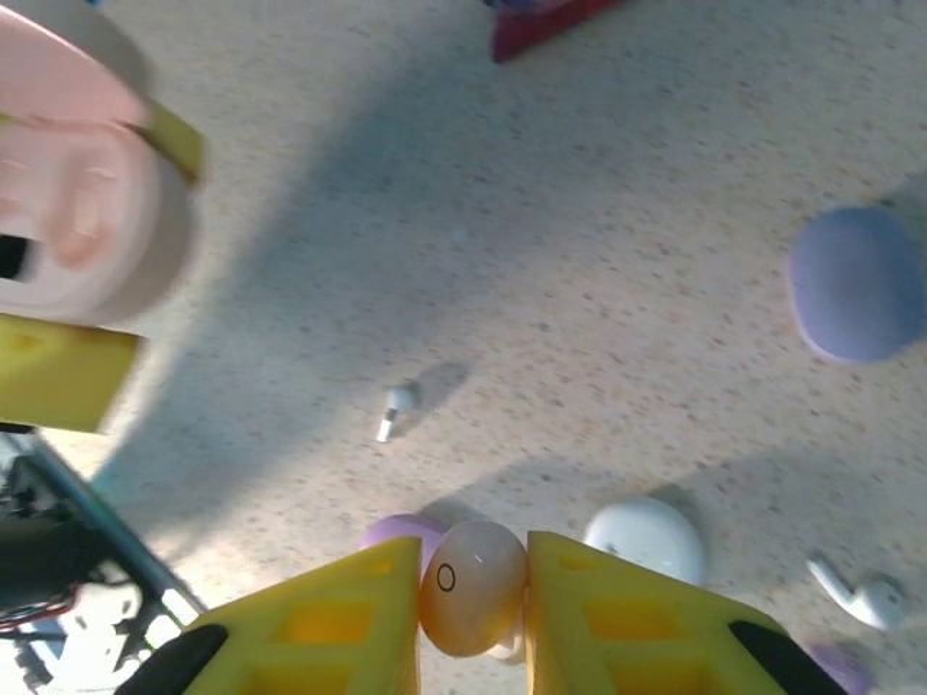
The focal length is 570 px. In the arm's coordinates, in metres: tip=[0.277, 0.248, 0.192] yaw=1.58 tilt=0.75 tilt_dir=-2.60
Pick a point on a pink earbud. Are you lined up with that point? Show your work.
Pink earbud: pixel (467, 576)
Spot straight below the gripper: (474, 563)
Error right in the image ≈ 0.004 m
Error up in the image ≈ 0.000 m
Image right, in the arm's axes = (cos(yaw), sin(yaw)) = (cos(1.58), sin(1.58)) = (-0.009, 1.000)
Image up, in the arm's axes = (-sin(yaw), cos(yaw)) = (-1.000, -0.009)
Move = error right × image right + error up × image up = 0.004 × (-0.009, 1.000) + 0.000 × (-1.000, -0.009) = (0.000, 0.004) m
New position = tip + move = (0.277, 0.248) + (0.000, 0.004) = (0.277, 0.252) m
Length of the move = √(0.000² + 0.004²) = 0.004 m
Lined up (within 0.02 m)? 0.004 < 0.02, so yes
